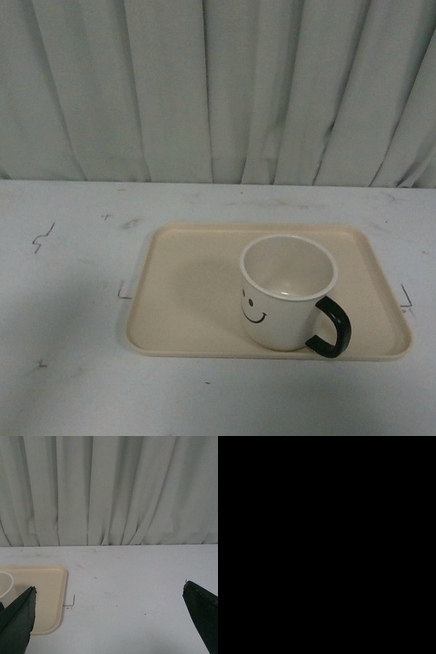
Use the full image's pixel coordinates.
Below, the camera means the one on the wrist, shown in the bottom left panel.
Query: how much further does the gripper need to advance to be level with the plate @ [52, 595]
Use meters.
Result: 0.256
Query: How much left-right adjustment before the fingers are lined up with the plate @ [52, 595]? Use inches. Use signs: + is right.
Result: -3.9
